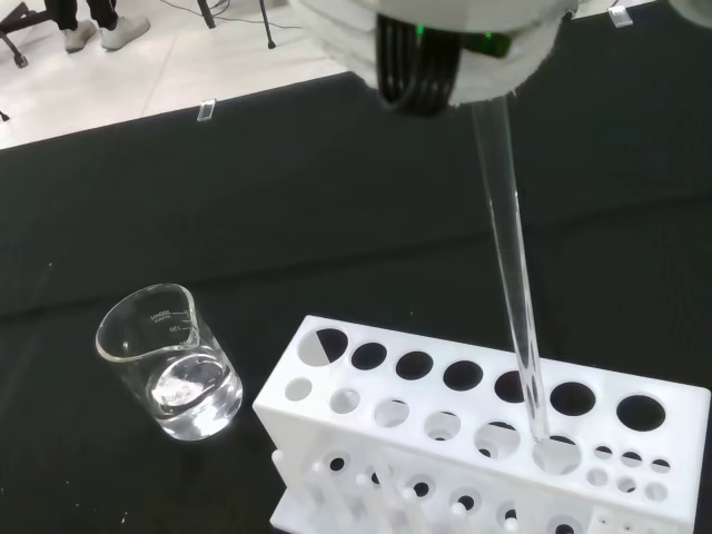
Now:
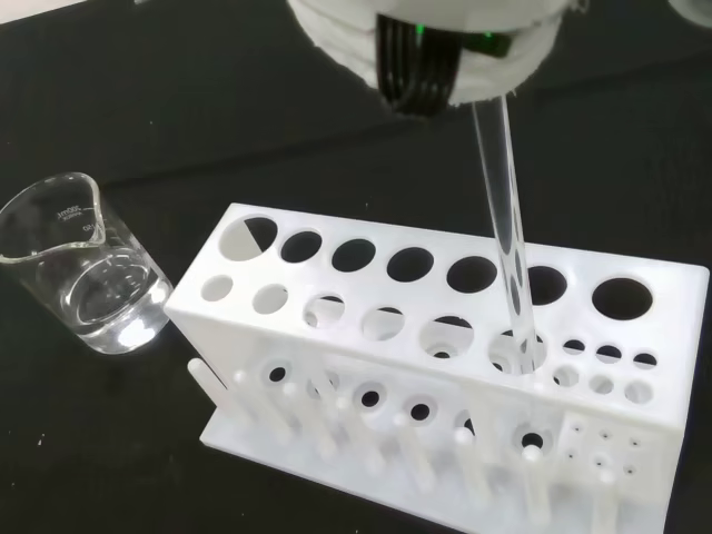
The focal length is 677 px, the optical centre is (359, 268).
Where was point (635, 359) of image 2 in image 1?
[653, 464]
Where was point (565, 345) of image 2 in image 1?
[596, 450]
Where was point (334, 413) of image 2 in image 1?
[392, 501]
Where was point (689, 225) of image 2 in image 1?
[694, 343]
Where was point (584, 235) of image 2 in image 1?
[604, 348]
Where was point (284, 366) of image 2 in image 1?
[343, 457]
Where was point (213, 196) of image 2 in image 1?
[274, 299]
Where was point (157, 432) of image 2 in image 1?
[230, 513]
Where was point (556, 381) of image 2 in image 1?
[589, 480]
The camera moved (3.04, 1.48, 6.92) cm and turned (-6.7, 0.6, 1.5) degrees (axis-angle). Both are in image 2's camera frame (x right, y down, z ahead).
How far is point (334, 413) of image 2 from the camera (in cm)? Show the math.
In image 1: (392, 501)
Lens distortion: small
Without the rotation = (392, 501) rotated by (6.7, -0.6, -1.5) degrees = (389, 415)
Shift in x = 389 − 334 = 55 px
Pixels from centre = 389 − 359 = 30 px
Depth = (focal length × move right − pixels from centre × move ahead) / shift = (677 × 3.04 − 30 × 6.92) / 55 = (2058.08 − 207.6) / 55 = 1850.48 / 55 = 33.6 cm
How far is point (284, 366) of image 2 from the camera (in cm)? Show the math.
In image 1: (343, 457)
Lens distortion: small
Without the rotation = (343, 457) rotated by (6.7, -0.6, -1.5) degrees = (340, 374)
Shift in x = 340 − 284 = 56 px
Pixels from centre = 340 − 359 = -19 px
Depth = (focal length × move right − pixels from centre × move ahead) / shift = (677 × 3.04 − (-19) × 6.92) / 56 = (2058.08 − (-131.48)) / 56 = 2189.56 / 56 = 39.1 cm
